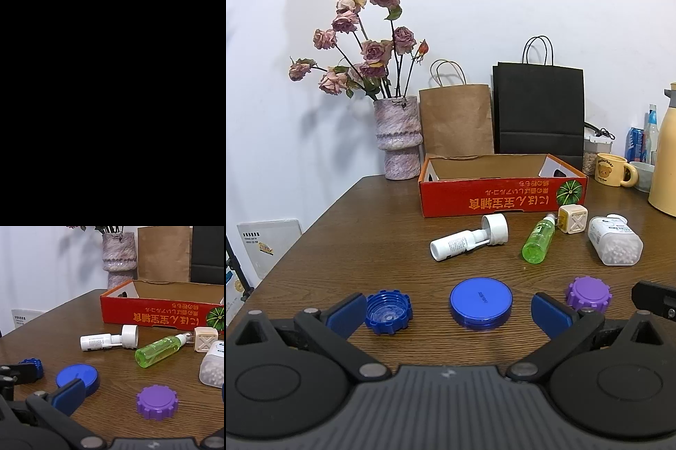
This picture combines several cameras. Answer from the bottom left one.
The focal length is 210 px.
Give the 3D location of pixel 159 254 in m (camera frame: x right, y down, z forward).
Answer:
(0.164, -0.305, 0.711)

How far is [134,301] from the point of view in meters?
0.48

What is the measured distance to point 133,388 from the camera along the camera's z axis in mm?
306

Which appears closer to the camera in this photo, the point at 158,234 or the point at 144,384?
the point at 144,384

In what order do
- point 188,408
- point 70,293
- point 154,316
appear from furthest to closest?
point 70,293, point 154,316, point 188,408

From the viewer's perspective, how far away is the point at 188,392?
27.9 cm

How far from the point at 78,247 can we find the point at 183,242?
1.686ft

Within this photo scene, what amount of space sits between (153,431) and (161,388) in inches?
2.51

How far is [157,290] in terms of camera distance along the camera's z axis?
67.9 cm

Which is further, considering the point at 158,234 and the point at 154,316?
the point at 158,234

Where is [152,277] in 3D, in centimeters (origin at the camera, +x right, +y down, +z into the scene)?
(14.9, -22.9, 75.9)

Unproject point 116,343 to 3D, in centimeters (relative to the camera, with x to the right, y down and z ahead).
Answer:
(0.9, 1.1, 40.6)

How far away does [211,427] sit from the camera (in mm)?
214

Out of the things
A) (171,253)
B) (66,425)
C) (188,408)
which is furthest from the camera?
(171,253)

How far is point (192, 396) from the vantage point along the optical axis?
10.63 inches

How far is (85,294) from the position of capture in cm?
86.1

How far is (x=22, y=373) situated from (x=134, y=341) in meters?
0.25

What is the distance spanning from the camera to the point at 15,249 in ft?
3.78

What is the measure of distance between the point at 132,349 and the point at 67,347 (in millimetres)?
140

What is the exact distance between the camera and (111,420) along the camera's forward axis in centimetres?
25.1

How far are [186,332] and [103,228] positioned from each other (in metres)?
0.54

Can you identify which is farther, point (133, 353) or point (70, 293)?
point (70, 293)

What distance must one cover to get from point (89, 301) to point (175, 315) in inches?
15.30
